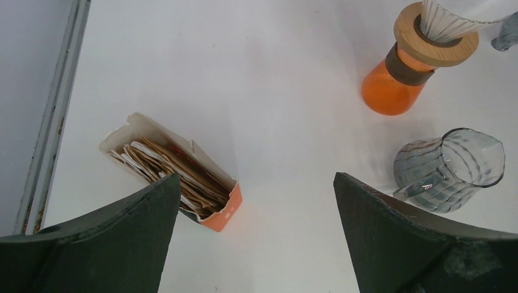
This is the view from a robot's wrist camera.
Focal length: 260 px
Measured sideways from the fingers, the position of the round light wooden collar @ (436,56) is 21.1 cm right.
Depth-wise, along the approach, the round light wooden collar @ (436,56) lies in front of the fingers by 19.7 cm.
